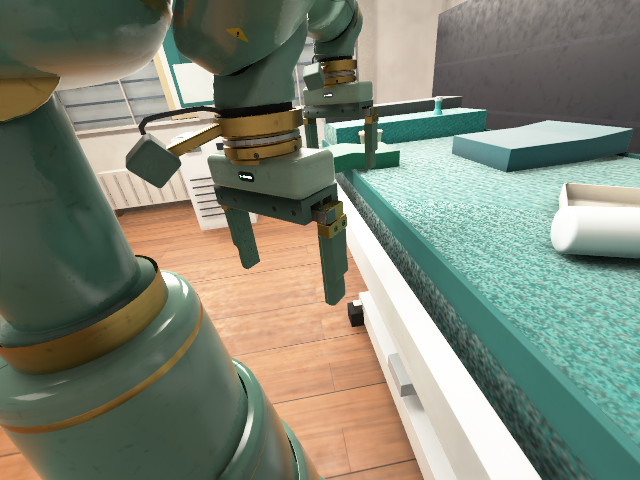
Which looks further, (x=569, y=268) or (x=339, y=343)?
(x=339, y=343)

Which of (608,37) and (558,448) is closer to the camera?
(558,448)

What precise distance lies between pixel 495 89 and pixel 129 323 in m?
2.201

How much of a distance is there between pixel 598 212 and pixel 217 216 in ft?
8.790

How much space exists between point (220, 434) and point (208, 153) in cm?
245.8

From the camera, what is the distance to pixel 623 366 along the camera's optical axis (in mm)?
244

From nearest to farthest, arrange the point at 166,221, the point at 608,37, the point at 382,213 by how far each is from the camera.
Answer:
the point at 382,213 < the point at 608,37 < the point at 166,221

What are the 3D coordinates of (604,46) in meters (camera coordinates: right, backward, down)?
(1.161, -1.138, -0.790)

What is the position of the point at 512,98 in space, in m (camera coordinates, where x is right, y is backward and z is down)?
(1.119, -1.621, -0.823)

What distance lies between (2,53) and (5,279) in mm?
147

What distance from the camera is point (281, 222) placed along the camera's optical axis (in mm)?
2704

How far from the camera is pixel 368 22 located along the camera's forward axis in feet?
9.378

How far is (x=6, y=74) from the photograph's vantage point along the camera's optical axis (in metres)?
0.140

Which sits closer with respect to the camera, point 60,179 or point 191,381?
point 60,179

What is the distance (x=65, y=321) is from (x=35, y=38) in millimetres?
189

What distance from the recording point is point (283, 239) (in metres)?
2.387

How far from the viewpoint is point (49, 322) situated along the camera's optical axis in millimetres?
209

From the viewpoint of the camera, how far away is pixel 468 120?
3.933 feet

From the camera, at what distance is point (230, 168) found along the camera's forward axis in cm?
23.2

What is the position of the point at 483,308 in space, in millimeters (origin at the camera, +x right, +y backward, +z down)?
(184, -314, 77)

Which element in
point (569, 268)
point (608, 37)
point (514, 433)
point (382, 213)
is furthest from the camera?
point (608, 37)

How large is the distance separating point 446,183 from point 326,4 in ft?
1.569

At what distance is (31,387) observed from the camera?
0.668 ft
